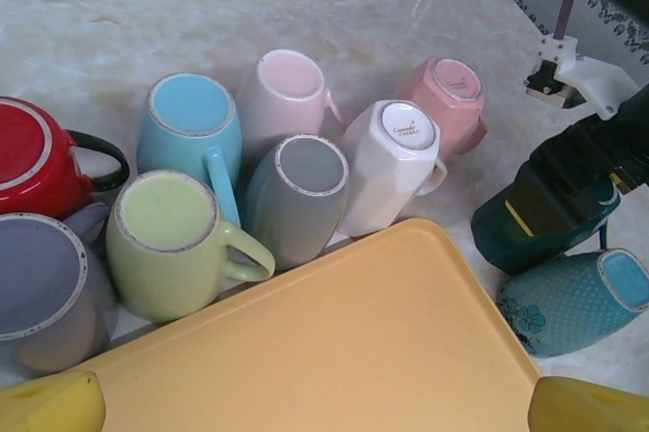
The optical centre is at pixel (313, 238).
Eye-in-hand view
What move, in centimeters along the camera axes (x right, y down, z forward), would bring the gripper's fingertips exactly to the blue handle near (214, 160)? [-6.7, -8.6, 19.7]
